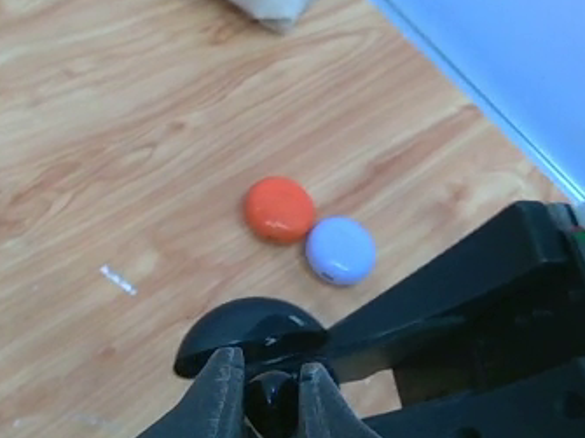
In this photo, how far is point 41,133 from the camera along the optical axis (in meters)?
0.453

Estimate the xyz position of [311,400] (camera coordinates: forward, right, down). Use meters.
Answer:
(0.114, 0.003, 0.031)

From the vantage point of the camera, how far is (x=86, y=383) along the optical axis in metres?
0.374

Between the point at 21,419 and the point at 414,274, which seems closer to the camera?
the point at 414,274

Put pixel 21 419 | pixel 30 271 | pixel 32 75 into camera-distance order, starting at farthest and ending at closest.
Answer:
pixel 32 75
pixel 30 271
pixel 21 419

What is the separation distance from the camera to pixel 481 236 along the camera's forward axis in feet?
0.677

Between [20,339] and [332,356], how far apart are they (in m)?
0.230

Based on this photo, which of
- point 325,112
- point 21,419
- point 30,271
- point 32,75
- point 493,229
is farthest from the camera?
point 325,112

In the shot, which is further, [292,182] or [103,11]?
[103,11]

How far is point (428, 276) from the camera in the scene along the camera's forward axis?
8.44 inches

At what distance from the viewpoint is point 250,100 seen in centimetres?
53.9

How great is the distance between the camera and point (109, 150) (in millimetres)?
465

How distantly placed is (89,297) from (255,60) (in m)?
0.255

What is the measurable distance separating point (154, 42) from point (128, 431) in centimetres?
30.3

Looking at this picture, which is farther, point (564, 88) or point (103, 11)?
point (564, 88)

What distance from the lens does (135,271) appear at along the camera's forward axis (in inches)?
16.66

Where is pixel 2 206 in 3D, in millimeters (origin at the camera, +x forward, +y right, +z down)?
(414, -177, -7)

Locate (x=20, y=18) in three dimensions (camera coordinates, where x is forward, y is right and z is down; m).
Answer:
(0.500, -0.196, -0.144)

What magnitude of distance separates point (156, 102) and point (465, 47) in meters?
0.365

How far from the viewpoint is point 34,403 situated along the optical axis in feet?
1.171

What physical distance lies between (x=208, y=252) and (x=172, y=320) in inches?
2.25

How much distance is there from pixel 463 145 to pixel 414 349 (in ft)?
1.304

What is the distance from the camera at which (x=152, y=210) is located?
0.452 meters
